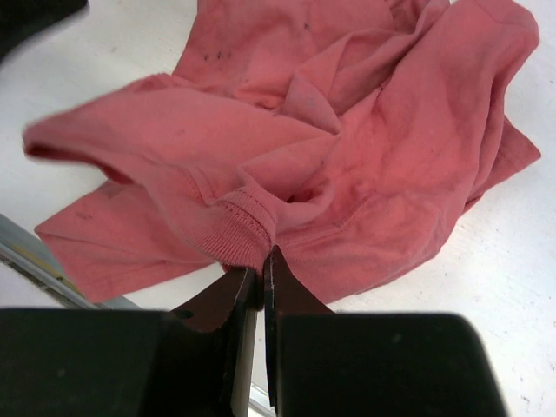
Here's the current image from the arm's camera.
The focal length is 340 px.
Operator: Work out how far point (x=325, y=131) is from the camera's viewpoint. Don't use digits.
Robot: twenty-four centimetres
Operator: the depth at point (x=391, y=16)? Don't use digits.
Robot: twenty-six centimetres
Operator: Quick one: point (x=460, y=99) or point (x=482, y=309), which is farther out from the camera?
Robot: point (x=482, y=309)
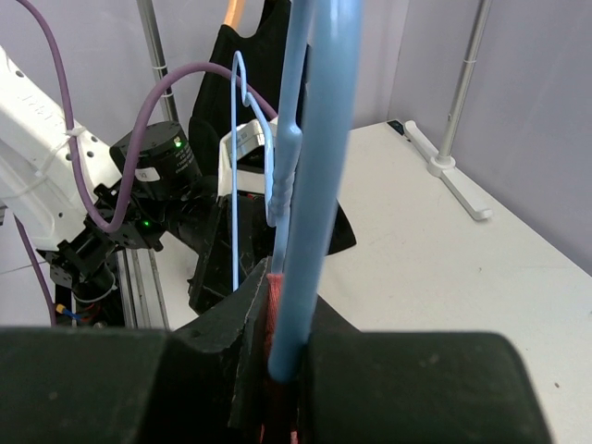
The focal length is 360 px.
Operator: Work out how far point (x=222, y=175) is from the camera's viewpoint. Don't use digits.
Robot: twenty-nine centimetres
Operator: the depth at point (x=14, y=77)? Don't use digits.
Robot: thirty-four centimetres
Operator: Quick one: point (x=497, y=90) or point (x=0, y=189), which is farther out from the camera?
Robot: point (x=497, y=90)
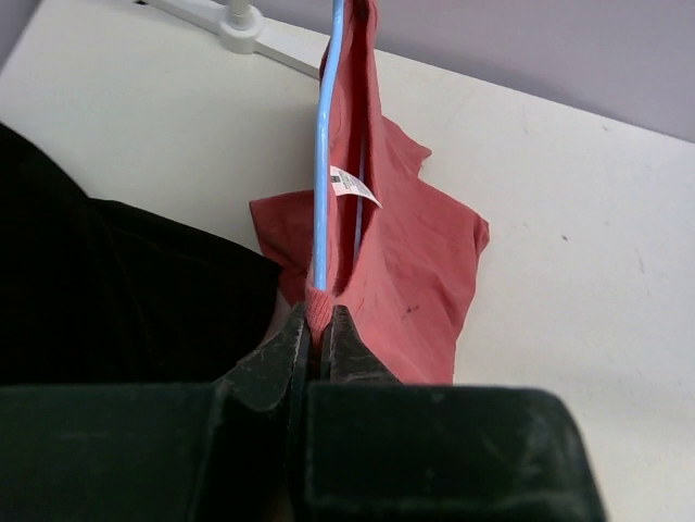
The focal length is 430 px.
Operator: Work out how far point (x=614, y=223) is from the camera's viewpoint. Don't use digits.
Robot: fifty-seven centimetres
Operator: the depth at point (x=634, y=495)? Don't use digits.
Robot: forty-six centimetres
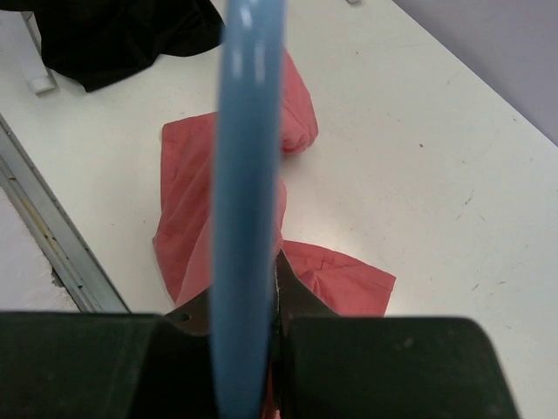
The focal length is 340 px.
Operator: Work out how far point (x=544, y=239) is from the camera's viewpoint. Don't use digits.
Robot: fifty-one centimetres
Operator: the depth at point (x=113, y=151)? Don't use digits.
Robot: forty-seven centimetres
